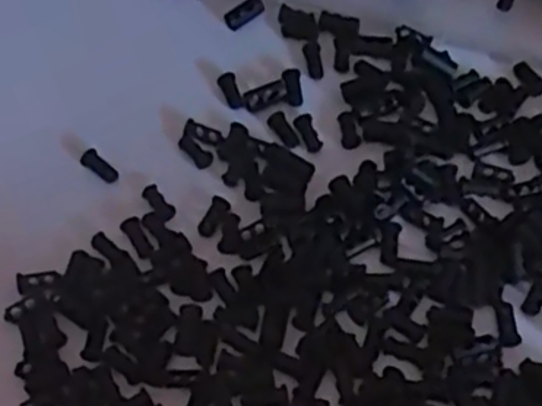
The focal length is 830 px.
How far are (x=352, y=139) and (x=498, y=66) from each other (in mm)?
76

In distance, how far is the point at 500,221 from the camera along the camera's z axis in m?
0.326

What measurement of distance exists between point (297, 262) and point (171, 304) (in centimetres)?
5.1

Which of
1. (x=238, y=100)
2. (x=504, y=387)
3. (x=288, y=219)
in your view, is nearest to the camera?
(x=504, y=387)

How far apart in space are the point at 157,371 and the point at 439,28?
19.8 centimetres

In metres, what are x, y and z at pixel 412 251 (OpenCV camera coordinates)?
(0.055, 0.019, 0.321)

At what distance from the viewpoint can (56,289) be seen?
318 millimetres

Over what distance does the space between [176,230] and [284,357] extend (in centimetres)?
6.8

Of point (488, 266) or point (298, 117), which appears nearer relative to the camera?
point (488, 266)

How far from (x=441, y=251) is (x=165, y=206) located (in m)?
0.110

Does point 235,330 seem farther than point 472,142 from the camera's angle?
No

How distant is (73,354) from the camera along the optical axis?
0.303 meters

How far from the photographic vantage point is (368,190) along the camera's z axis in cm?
33.3

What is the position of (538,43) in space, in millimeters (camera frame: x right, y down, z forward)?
(118, -71, 373)

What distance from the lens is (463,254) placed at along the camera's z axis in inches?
12.51

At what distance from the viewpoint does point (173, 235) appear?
0.327 m

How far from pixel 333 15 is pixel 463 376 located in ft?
0.577

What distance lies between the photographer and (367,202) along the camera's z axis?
33.0cm

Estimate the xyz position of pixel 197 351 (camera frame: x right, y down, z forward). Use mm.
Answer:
(-27, 55, 304)

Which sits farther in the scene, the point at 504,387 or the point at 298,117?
the point at 298,117

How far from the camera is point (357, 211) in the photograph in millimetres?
328

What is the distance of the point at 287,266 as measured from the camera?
1.045 feet

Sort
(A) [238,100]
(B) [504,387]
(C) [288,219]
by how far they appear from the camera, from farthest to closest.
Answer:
(A) [238,100] → (C) [288,219] → (B) [504,387]
